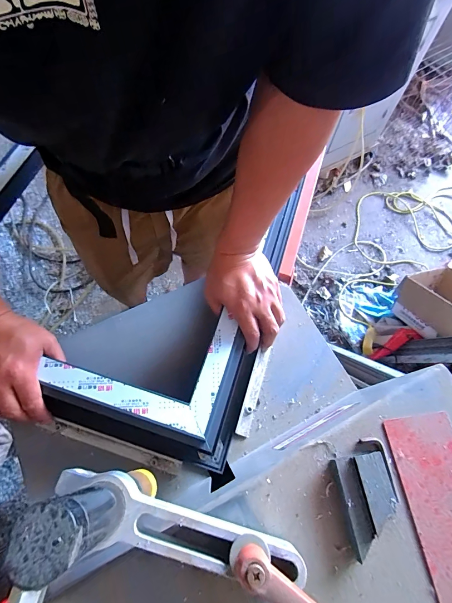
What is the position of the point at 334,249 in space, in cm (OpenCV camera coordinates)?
(54.0, -25.5, 155.2)

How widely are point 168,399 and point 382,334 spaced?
1.111 m

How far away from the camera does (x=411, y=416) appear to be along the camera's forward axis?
0.969ft

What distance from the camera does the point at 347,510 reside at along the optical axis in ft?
0.847

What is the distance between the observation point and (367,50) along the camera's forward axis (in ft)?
0.792

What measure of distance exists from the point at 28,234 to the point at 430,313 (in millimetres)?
1810

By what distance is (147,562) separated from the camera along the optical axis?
248 millimetres

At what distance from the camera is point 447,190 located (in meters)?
1.712

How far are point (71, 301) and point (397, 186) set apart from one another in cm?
173.3

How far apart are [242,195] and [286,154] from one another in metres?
0.075

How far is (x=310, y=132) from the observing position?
311 mm

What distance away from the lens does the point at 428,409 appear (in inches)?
11.80

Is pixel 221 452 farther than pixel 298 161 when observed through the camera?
Yes

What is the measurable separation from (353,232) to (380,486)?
1495 mm

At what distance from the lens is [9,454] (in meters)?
1.130

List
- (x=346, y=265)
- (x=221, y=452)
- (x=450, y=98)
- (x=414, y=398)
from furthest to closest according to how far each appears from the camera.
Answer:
(x=450, y=98)
(x=346, y=265)
(x=221, y=452)
(x=414, y=398)

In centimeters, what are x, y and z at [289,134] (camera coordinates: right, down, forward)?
(6.5, -17.2, 32.3)

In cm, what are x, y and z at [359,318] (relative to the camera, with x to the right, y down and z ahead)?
(58.2, 7.4, 136.6)

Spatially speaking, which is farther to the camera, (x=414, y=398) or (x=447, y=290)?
(x=447, y=290)

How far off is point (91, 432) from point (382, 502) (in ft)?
1.248

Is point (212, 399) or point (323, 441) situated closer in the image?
point (323, 441)

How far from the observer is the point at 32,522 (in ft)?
0.532

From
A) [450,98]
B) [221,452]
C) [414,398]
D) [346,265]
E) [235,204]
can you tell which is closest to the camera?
[414,398]
